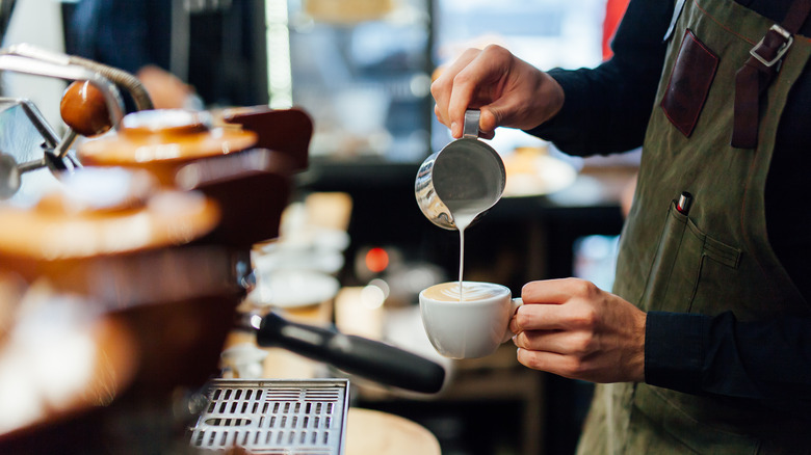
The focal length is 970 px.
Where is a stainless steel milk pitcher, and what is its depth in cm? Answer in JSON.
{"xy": [461, 179], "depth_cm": 96.0}
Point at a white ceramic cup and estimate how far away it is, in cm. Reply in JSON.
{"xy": [467, 318], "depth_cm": 87.0}
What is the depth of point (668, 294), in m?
0.992
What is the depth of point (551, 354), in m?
0.884
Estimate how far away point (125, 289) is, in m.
0.567
